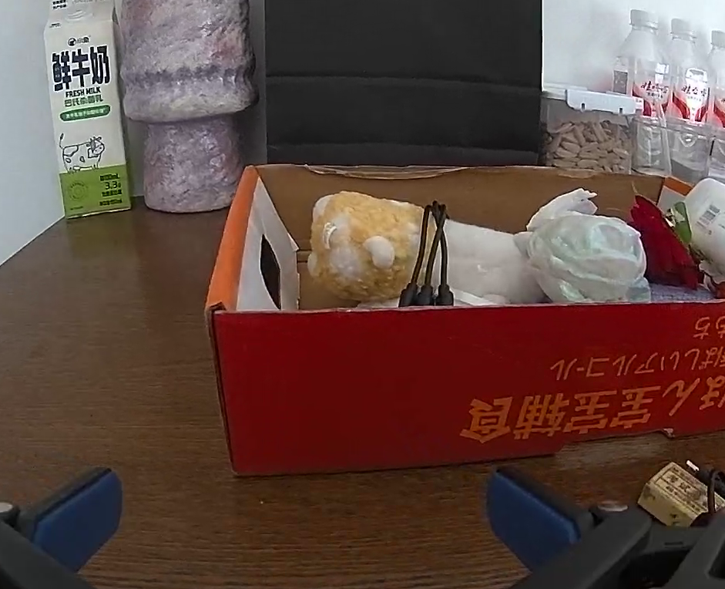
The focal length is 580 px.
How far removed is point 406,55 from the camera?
1.618 feet

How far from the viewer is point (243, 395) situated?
0.191m

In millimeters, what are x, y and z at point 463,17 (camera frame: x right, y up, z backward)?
(96, 252, -477)

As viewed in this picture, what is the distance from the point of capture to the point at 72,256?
1.438 ft

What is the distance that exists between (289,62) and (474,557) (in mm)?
447

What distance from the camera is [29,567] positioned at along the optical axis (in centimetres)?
6.5

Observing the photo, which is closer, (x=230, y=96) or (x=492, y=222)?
(x=492, y=222)

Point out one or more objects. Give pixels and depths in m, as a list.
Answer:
- milk carton [86,116]: 0.508 m
- black paper bag [403,21]: 0.482 m
- red cardboard box [541,385]: 0.201 m

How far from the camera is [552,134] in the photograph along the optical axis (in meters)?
0.529

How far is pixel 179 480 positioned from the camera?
0.207m

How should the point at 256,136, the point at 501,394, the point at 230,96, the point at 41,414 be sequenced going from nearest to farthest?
the point at 501,394
the point at 41,414
the point at 230,96
the point at 256,136

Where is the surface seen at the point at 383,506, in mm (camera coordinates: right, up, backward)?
(8, -76, -198)

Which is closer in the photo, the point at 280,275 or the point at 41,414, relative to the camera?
the point at 41,414

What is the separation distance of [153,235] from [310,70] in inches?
8.08

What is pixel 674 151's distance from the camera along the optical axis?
51.7cm

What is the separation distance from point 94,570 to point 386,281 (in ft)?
0.609

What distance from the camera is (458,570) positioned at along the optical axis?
0.559 feet

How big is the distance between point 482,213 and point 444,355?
24.4 cm
